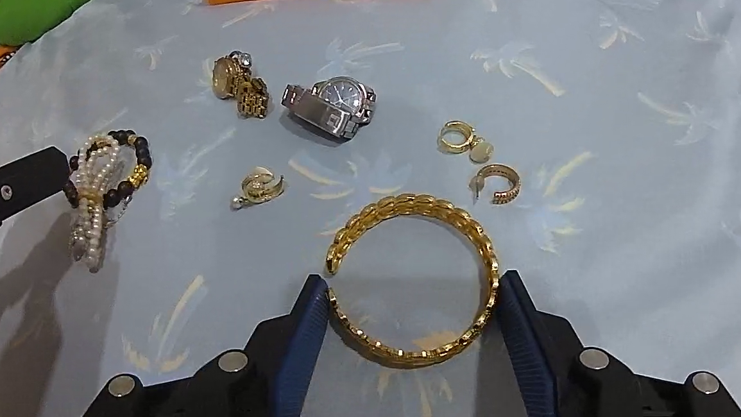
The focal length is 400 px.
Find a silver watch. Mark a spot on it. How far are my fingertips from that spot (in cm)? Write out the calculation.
Where the fingertips would meet: pixel (416, 296), depth ≈ 12.9 cm
Silver watch: pixel (338, 106), depth ≈ 16.9 cm
Forward = object depth − fingertip depth = 16.9 − 12.9 = 4.0 cm
Right of the fingertips ≈ -3.4 cm
Down from the fingertips ≈ -7.1 cm
Total distance = √(forward² + right² + down²) = √(4.0² + (-3.4)² + (-7.1)²) = 8.8 cm
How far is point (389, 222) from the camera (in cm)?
14.4
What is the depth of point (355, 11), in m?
0.251
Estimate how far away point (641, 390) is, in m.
0.066
